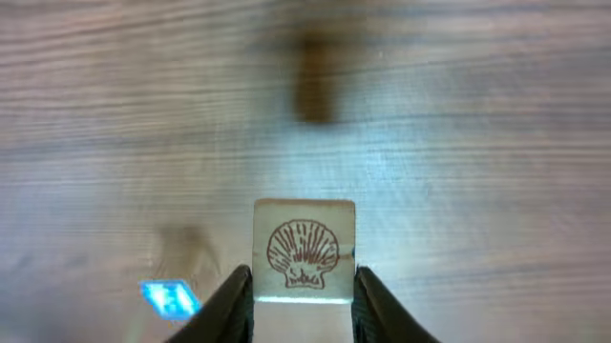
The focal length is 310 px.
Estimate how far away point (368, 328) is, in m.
0.076
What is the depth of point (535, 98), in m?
0.123
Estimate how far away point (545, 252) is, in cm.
17.0
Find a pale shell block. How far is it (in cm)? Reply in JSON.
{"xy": [304, 228], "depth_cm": 9.0}
